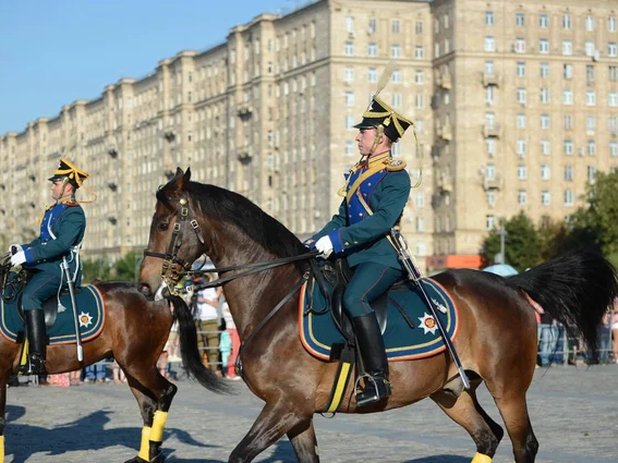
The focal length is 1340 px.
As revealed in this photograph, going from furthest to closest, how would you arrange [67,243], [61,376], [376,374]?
[61,376] → [67,243] → [376,374]

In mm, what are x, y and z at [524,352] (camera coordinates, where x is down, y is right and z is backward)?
(1047, 1868, -11607)

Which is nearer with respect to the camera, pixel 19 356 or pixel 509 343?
pixel 509 343

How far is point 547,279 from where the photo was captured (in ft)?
40.1

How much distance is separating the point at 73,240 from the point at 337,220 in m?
4.16

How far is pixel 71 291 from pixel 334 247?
5104 millimetres

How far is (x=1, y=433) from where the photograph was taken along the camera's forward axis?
13824 mm

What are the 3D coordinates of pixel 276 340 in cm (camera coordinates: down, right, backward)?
(85, -26, -1049)

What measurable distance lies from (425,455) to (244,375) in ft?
14.2

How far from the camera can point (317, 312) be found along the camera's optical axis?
34.9 feet

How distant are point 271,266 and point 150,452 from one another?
4135mm

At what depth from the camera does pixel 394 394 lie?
10851 mm

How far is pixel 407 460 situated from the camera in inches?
548

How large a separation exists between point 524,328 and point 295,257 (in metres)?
2.27

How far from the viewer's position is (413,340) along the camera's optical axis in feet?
36.0

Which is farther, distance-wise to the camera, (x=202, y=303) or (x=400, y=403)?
(x=202, y=303)

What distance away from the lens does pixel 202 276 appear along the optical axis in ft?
37.6

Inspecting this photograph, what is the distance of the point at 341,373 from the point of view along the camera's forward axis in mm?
10601

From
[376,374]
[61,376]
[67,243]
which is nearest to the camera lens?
[376,374]

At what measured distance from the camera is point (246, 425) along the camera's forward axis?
1850cm

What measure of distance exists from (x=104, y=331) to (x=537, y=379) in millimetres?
13767

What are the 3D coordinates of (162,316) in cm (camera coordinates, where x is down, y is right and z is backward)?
(99, -171, -1567)

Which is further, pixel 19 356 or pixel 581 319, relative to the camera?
pixel 19 356
